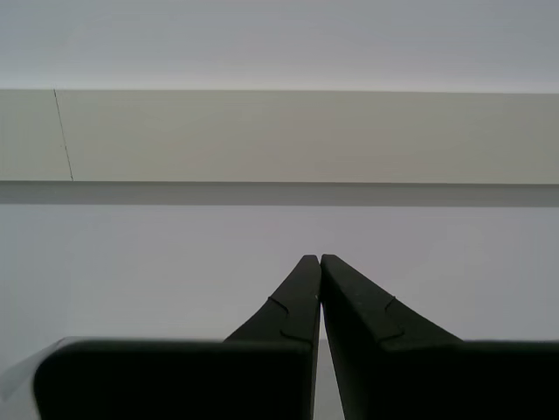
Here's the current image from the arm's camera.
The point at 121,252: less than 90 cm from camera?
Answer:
Yes
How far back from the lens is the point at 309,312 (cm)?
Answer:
About 6.6 cm
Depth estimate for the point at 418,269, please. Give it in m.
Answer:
About 0.493 m
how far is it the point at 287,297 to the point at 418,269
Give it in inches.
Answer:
About 18.3 in
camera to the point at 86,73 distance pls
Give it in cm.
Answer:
About 40.5 cm
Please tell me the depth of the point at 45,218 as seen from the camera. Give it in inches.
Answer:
About 18.4 in
